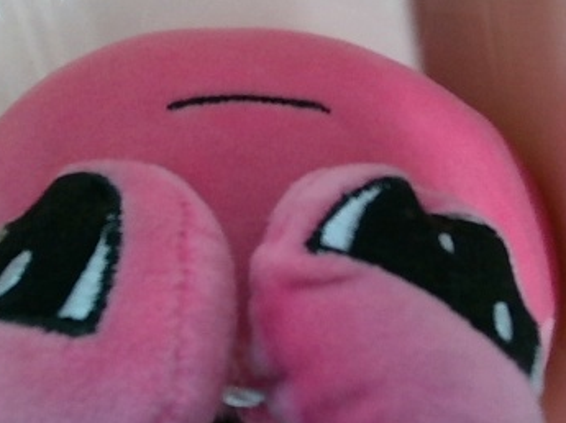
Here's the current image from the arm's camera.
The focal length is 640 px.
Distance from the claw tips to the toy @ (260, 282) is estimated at 84 millimeters.
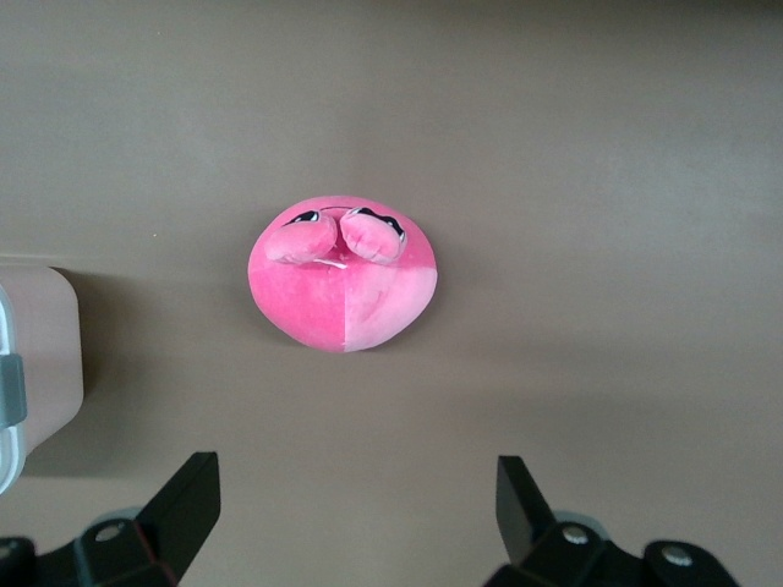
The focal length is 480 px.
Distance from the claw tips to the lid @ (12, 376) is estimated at 367 millimeters.
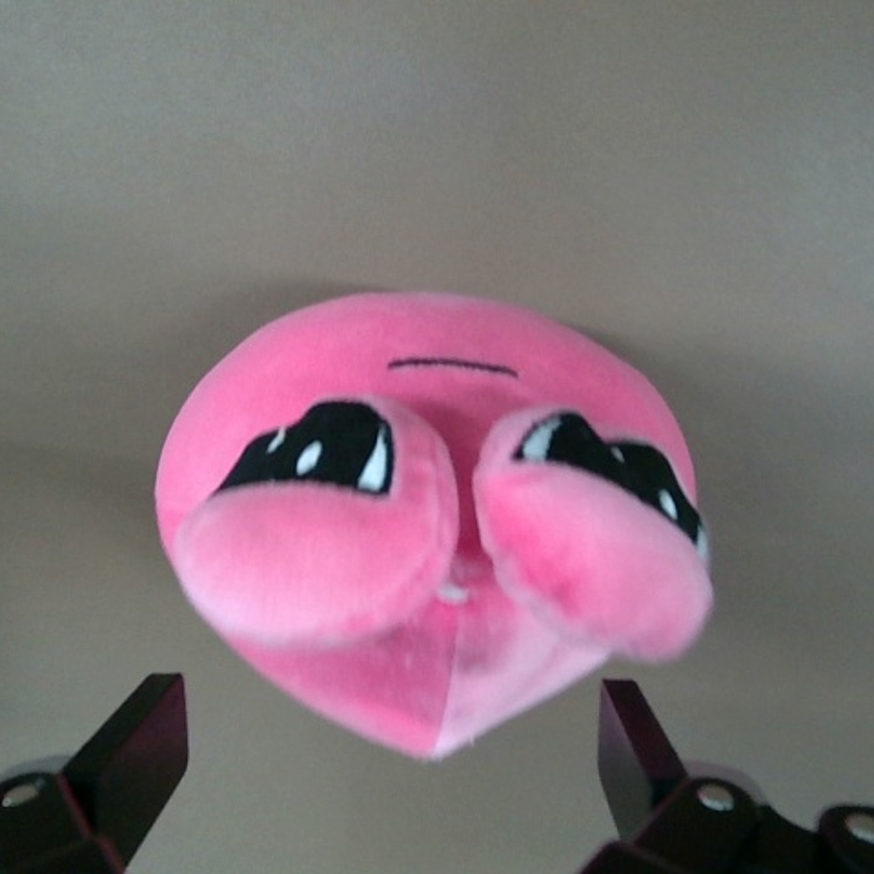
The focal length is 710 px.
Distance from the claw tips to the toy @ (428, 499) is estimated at 52 millimeters.
